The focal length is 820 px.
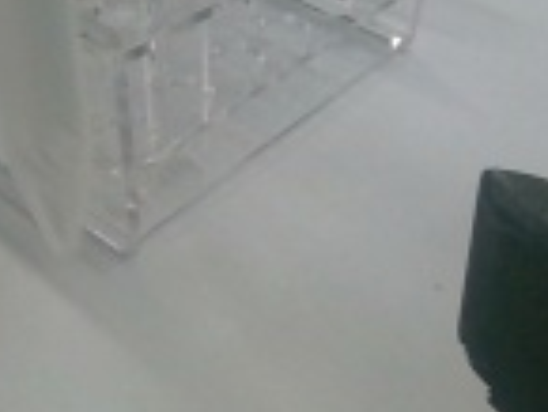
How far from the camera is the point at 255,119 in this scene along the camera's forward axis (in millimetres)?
287

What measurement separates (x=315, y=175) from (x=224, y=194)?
31 millimetres

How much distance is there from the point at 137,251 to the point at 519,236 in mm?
165

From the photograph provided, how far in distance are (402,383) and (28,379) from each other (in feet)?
0.320

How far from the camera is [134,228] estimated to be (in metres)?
0.235

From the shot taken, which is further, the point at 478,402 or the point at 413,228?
the point at 413,228

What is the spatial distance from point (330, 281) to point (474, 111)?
0.100m

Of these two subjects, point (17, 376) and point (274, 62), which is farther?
point (274, 62)

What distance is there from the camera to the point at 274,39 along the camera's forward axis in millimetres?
292

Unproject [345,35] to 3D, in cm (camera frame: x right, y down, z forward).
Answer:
(2.6, -6.5, 32.6)

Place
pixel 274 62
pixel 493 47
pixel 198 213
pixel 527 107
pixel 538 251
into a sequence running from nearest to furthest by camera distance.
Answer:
1. pixel 538 251
2. pixel 198 213
3. pixel 274 62
4. pixel 527 107
5. pixel 493 47

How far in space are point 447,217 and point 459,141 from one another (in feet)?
0.126

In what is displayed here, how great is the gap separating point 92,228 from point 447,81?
148 millimetres

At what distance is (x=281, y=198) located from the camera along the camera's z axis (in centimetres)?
26.5

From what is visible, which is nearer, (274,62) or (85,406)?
(85,406)

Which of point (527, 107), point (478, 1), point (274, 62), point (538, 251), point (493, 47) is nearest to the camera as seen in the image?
point (538, 251)

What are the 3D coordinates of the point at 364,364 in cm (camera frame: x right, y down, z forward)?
(2.3, 4.2, 22.0)

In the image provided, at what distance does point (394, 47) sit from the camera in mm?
329

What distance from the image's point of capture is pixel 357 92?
1.016ft

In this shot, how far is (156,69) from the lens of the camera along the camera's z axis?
237 millimetres

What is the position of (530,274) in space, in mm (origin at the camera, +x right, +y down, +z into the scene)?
(27, 7, 91)

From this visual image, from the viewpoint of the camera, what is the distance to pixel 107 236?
244 mm

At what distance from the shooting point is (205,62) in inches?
9.79
